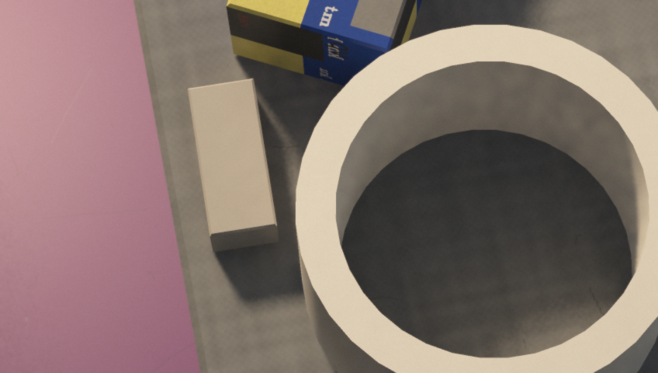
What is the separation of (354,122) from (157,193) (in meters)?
0.96

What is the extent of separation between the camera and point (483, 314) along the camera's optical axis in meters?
0.67

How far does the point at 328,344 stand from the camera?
64.6 centimetres

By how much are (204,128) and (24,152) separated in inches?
37.01

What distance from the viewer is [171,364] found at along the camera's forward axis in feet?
5.08

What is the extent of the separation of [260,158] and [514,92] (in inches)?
2.68

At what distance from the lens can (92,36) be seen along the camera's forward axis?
1620mm

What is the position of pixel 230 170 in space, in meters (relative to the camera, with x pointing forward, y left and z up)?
(0.665, 0.025, 0.004)

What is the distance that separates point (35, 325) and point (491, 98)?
931 millimetres

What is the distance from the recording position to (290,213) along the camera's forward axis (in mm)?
675

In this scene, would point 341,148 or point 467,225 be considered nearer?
point 341,148

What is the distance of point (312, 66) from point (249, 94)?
0.02 meters

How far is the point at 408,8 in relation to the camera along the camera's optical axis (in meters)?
0.67

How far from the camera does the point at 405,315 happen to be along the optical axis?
0.67m

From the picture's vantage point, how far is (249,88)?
67.2 cm

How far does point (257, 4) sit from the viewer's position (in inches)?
25.94

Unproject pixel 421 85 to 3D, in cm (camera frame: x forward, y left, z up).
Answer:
(64.2, -2.3, 2.5)

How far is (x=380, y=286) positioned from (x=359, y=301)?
2.04 inches

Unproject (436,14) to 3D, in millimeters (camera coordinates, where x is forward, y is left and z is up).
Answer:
(693, -29, 46)
